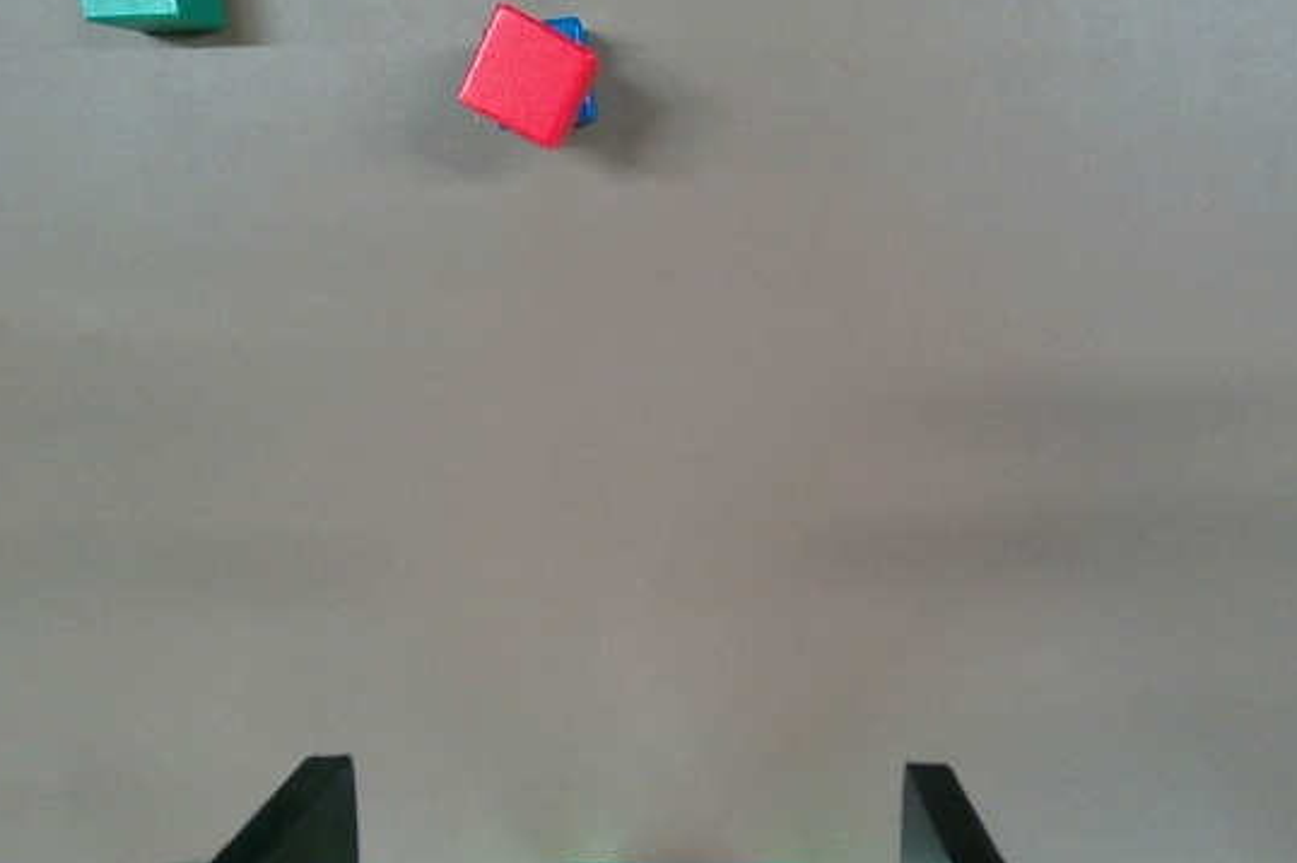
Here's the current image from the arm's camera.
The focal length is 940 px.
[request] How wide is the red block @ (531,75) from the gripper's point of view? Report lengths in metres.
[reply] 0.051 m
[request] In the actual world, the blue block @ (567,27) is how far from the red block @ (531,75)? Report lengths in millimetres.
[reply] 60 mm
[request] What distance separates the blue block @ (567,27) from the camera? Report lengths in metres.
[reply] 0.471 m
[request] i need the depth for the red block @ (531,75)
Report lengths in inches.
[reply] 16.9 in
